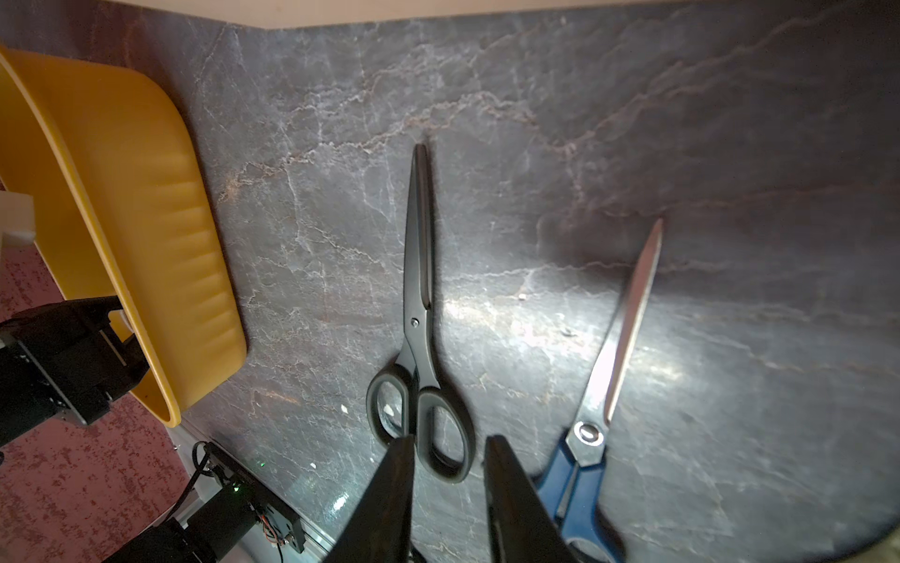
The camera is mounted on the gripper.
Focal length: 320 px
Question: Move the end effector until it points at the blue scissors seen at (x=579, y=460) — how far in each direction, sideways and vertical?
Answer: 5.8 cm right, 3.9 cm down

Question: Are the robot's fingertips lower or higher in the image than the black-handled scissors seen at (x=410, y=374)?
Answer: Lower

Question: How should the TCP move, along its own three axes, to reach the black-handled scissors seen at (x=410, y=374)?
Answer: 1.9 cm left, 3.4 cm down, 7.0 cm forward

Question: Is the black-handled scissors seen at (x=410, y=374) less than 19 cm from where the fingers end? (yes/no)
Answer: Yes

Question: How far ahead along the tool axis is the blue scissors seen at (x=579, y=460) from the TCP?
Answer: 2.7 cm

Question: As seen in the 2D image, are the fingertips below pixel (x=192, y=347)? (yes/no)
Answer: Yes

